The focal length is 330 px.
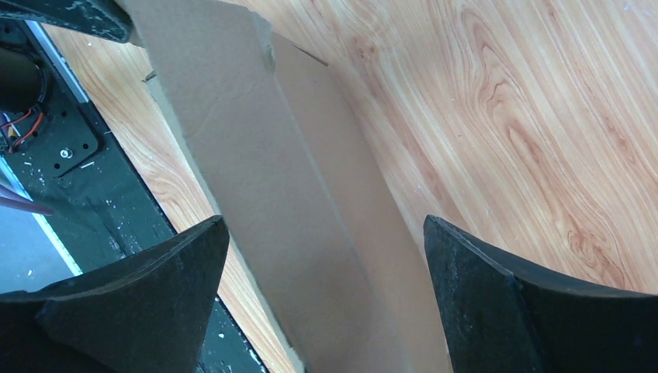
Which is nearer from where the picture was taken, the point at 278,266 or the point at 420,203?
the point at 278,266

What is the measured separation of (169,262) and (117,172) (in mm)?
325

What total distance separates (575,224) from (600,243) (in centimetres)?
3.2

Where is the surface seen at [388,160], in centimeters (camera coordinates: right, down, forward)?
(6.4, -2.5, 34.3)

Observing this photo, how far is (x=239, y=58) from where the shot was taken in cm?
13.3

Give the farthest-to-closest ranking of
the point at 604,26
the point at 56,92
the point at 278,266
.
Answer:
the point at 56,92 → the point at 604,26 → the point at 278,266

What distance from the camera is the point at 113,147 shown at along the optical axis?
0.359 metres

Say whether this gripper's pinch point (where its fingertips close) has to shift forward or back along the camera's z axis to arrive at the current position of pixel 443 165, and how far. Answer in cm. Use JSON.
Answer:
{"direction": "forward", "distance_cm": 19.0}

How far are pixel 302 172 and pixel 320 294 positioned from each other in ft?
0.171

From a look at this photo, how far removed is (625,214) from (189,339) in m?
0.414

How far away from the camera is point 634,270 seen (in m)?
0.338

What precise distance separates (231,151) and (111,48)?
0.326m

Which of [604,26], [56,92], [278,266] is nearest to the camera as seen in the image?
[278,266]

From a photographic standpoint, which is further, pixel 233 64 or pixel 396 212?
pixel 396 212

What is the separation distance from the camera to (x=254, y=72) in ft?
0.454

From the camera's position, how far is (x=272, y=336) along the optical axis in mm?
374

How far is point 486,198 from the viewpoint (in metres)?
0.340

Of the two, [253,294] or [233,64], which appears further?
[253,294]

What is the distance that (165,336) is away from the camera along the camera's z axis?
0.094 meters

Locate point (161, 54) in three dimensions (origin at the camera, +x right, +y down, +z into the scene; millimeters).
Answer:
(-54, -42, 108)

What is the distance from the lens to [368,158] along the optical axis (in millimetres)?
311

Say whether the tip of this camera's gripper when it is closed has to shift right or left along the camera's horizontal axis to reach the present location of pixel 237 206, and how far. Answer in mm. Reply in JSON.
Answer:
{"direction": "left", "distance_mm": 25}

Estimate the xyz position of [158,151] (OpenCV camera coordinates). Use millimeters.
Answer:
(-180, -35, 358)

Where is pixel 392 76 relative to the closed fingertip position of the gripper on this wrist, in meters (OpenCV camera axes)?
(0.073, -0.126, 0.184)

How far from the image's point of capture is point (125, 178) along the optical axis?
1.188 feet

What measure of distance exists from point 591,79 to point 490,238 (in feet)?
0.598

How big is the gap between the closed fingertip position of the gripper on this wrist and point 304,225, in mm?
11
